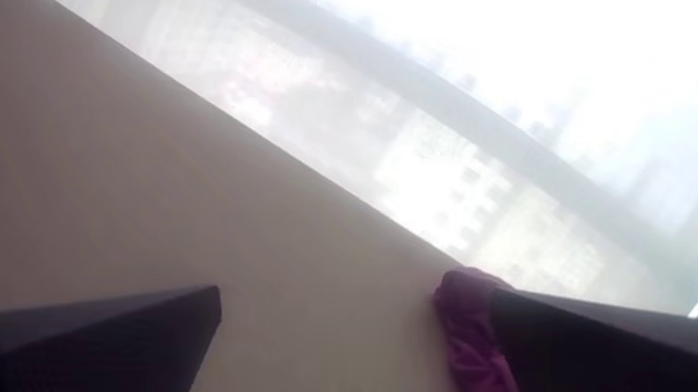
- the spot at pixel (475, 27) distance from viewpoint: 63 cm
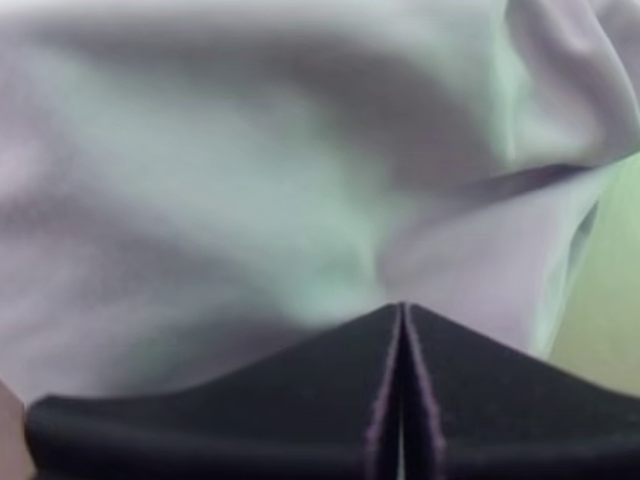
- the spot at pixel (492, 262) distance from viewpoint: 13 cm
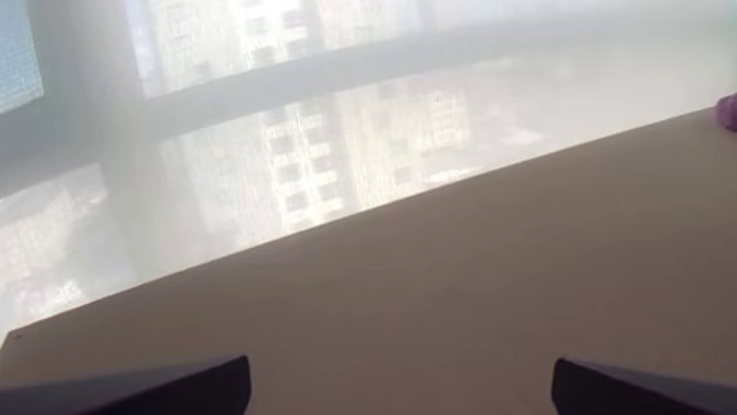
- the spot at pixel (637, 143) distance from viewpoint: 59 cm
